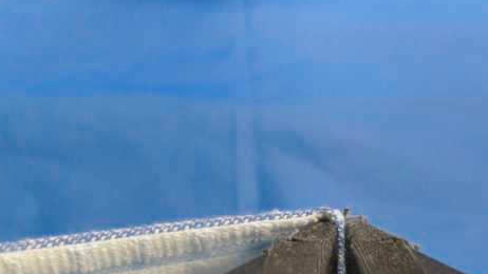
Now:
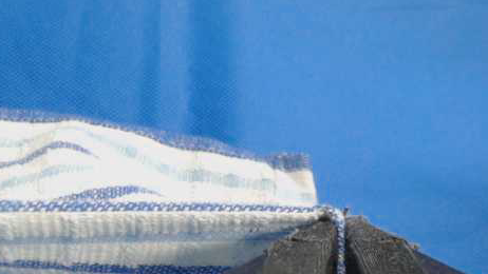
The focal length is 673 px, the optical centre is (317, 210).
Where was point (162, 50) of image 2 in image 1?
out of view
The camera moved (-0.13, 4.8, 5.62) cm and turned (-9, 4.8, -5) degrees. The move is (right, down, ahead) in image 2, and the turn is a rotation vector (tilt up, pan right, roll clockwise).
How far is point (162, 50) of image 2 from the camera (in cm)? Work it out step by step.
In image 1: out of view, so can't triangulate
Depth by eye ≈ 27.3 cm
